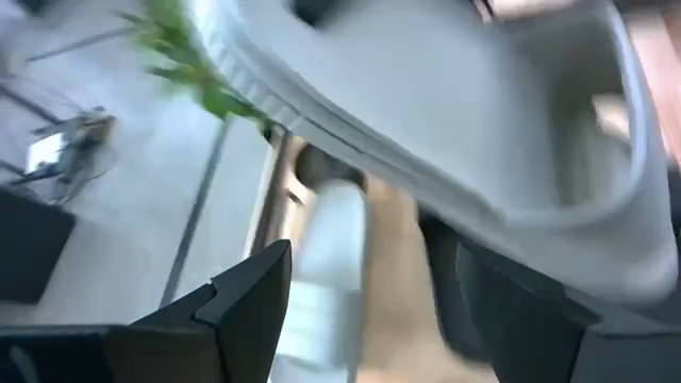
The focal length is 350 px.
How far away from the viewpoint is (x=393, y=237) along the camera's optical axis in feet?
1.30

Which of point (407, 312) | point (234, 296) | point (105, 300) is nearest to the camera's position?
point (234, 296)

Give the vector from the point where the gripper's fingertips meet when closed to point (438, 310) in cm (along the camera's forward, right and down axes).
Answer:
(23.2, 8.5, 9.6)

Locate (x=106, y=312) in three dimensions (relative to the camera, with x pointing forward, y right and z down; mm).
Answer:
(1837, -1275, 633)

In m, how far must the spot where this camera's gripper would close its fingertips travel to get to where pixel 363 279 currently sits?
0.28

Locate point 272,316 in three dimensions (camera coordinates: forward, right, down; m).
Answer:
(0.087, -0.018, 0.031)

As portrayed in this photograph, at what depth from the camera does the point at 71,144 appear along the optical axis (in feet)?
8.57

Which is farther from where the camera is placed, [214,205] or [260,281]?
[214,205]

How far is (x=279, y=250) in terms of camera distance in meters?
0.10

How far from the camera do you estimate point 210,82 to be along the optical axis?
1.080ft

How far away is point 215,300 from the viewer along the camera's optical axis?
6.6cm

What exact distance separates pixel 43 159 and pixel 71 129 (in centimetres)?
30.9

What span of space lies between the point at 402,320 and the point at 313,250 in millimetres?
132

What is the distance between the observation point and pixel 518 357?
2.97 inches

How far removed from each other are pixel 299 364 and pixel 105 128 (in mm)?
3057

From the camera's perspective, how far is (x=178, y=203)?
2010 millimetres

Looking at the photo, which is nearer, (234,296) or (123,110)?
(234,296)

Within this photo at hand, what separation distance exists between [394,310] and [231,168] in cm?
178.3

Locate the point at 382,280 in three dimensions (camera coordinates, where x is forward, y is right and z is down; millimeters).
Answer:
(377, 43, 93)

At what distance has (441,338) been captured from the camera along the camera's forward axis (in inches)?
13.03

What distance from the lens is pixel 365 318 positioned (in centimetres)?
36.1

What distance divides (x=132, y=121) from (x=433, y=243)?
2.85 metres

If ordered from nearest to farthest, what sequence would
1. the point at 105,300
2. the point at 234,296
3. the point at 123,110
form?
the point at 234,296 → the point at 105,300 → the point at 123,110

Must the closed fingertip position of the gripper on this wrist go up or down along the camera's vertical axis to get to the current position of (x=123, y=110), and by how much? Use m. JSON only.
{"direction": "up", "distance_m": 0.691}

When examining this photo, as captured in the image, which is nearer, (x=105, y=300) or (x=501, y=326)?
(x=501, y=326)

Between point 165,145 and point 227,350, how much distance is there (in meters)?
2.56

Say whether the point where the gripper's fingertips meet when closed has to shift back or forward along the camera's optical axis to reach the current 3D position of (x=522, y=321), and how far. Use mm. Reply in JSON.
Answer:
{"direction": "back", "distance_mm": 36}
